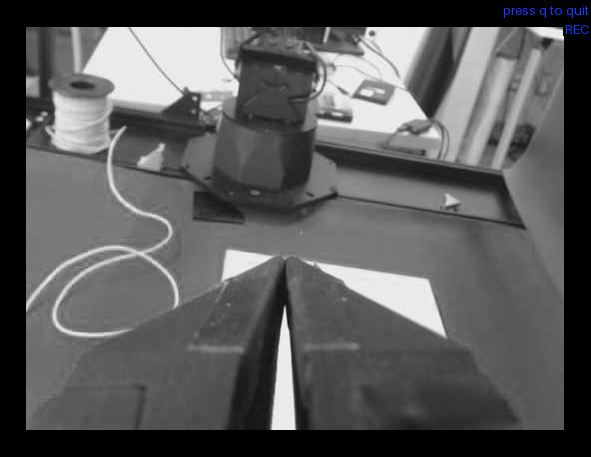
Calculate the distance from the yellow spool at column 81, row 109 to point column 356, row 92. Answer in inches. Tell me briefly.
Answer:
26.0 in or so.
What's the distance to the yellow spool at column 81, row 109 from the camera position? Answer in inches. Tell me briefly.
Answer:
Close to 32.2 in.
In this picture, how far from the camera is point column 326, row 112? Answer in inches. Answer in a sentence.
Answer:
I'd estimate 46.9 in.
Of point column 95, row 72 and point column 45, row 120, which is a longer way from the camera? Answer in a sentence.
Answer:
It would be point column 95, row 72.
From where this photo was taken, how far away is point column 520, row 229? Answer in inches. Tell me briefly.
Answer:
Roughly 34.8 in from the viewpoint.
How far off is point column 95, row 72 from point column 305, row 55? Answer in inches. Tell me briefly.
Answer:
Estimated: 23.9 in.
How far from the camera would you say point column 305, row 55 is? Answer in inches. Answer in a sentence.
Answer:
That's 27.6 in.
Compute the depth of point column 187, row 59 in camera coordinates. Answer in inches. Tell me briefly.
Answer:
52.3 in or so.
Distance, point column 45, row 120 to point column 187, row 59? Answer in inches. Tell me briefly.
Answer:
Close to 18.2 in.
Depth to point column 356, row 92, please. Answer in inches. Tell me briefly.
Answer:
Close to 52.4 in.
